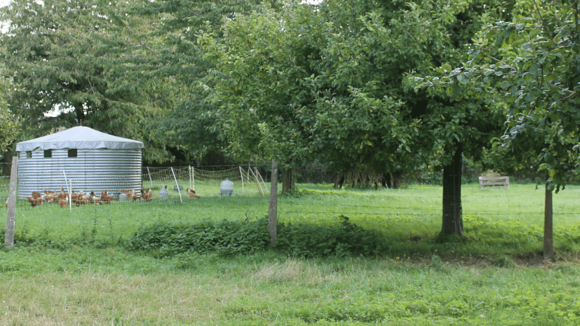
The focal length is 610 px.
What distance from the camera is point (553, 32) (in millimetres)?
4158

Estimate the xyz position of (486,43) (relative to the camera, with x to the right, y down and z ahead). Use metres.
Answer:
(1.72, -1.04, 5.14)

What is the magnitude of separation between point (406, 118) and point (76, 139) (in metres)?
16.3

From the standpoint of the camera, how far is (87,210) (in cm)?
1773

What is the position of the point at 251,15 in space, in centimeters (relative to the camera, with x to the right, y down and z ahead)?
(-76, -290, 1188)

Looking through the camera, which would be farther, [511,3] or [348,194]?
[348,194]

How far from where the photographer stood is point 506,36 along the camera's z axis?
12.6 feet

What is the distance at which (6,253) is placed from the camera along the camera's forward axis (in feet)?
33.9

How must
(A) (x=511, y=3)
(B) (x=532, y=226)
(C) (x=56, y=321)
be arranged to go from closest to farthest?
1. (C) (x=56, y=321)
2. (A) (x=511, y=3)
3. (B) (x=532, y=226)

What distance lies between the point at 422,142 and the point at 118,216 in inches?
359

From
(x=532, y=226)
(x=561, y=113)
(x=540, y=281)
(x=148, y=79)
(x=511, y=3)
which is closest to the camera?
(x=561, y=113)

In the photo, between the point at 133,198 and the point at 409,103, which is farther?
the point at 133,198

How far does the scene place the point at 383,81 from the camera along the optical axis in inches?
369

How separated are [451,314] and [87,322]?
3.60 metres

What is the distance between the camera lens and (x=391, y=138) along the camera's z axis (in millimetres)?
8697

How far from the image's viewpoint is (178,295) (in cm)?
718

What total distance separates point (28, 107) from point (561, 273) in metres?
28.4

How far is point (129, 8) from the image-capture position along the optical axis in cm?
2037

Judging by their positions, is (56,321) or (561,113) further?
(56,321)

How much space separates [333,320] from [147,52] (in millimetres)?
18632

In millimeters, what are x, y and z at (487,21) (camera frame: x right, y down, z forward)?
(2816, -2007, 8376)

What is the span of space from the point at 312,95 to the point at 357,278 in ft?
10.9

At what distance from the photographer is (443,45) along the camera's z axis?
905cm
